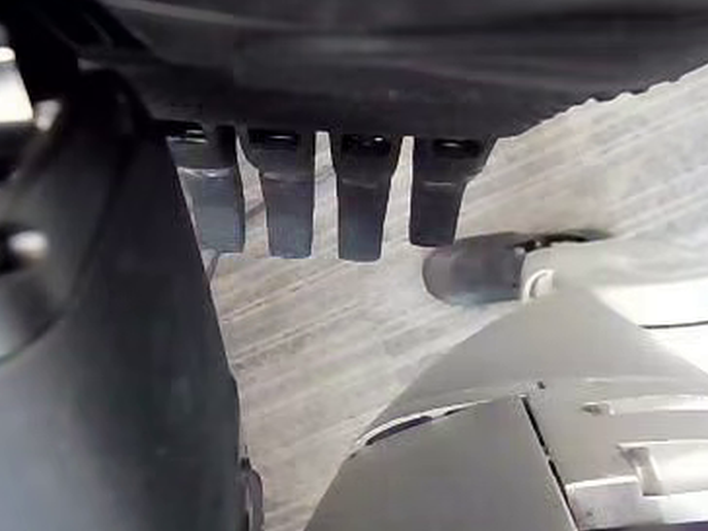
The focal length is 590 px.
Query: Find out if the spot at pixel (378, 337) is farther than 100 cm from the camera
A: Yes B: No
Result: B
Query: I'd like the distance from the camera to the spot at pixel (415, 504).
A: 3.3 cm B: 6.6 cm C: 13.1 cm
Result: C
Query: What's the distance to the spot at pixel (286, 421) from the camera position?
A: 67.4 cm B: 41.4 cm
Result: A
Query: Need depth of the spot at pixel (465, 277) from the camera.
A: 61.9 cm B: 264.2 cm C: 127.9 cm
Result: A
